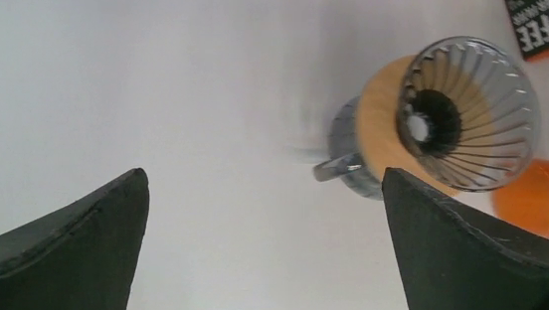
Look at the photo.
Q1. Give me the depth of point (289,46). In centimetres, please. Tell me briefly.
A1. About 44.5 cm from the camera.

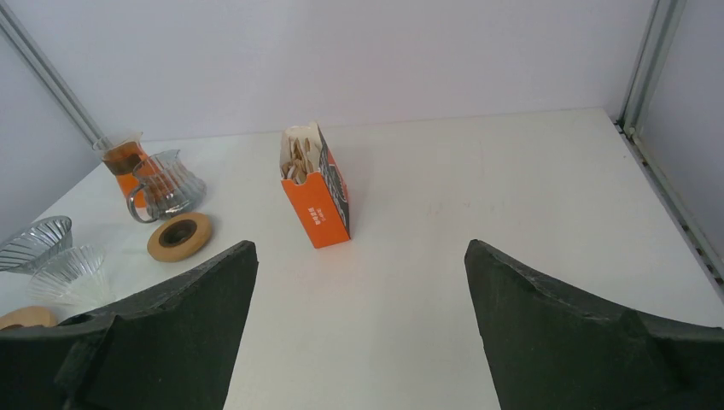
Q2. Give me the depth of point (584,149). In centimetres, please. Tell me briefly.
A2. About 57.9 cm from the camera.

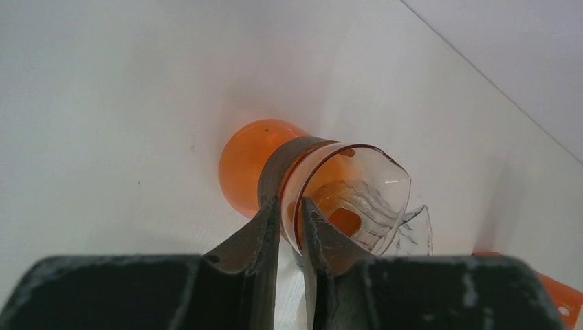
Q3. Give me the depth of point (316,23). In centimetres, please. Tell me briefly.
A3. About 26.2 cm from the camera.

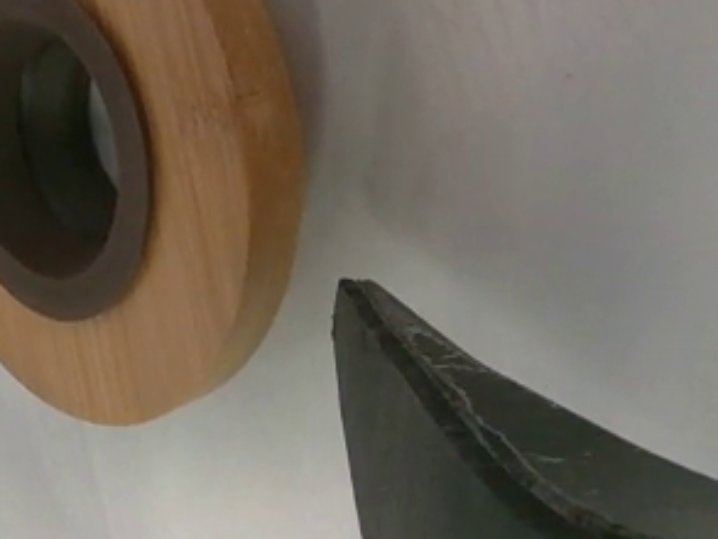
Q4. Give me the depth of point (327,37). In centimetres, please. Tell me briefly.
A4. About 16.0 cm from the camera.

